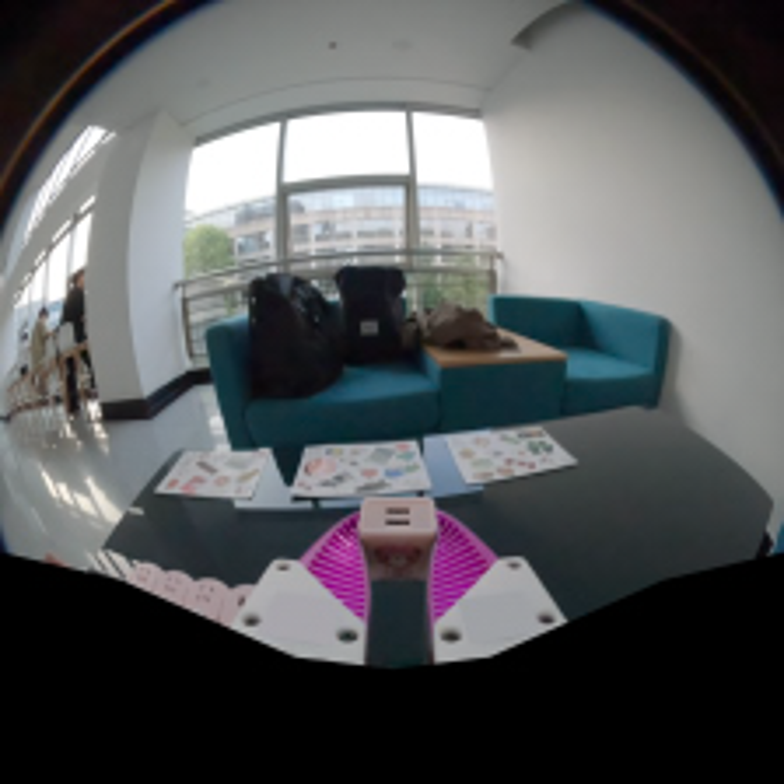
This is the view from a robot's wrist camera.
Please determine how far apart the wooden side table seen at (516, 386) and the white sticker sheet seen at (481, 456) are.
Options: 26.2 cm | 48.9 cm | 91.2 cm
48.9 cm
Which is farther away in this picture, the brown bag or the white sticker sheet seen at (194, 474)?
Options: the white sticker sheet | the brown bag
the brown bag
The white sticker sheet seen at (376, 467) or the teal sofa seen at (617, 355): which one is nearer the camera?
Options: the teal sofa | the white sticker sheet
the white sticker sheet
